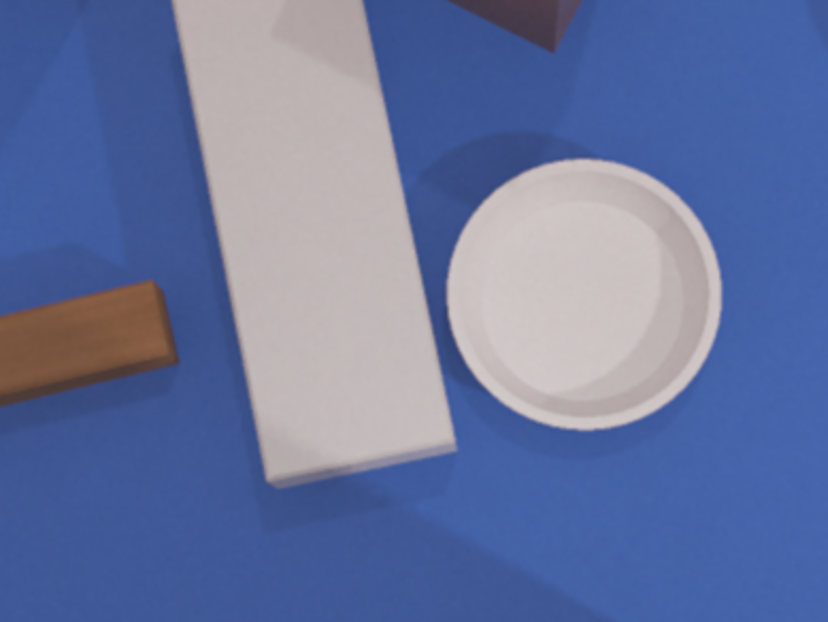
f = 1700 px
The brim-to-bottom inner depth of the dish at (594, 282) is 0.8 cm.
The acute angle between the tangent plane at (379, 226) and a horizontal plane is 0°.
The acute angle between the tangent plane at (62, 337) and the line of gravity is 90°.
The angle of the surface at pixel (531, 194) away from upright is 31°.
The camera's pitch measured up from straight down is 11°.
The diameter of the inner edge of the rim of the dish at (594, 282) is 5.0 cm.
